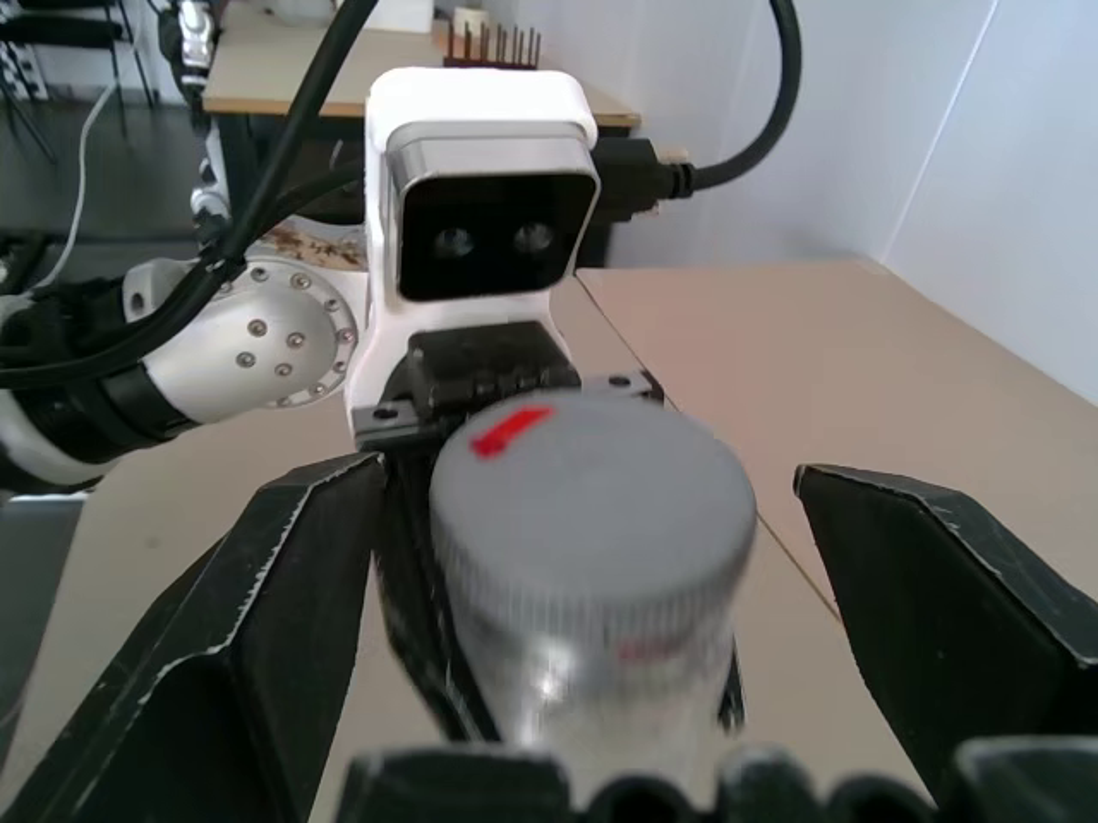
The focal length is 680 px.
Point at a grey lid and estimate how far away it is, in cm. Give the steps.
Pixel: (608, 523)
Edge pixels: (431, 496), (751, 536)
Apparent size = sqrt((751 - 431)**2 + (536 - 496)**2) = 322 px
Real size ~ 4.7 cm
Depth = focal length * real size / apparent size = 680 * 4.7 / 322 = 9.9 cm
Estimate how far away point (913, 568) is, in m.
0.076
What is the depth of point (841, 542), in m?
0.091
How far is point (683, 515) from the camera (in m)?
0.097
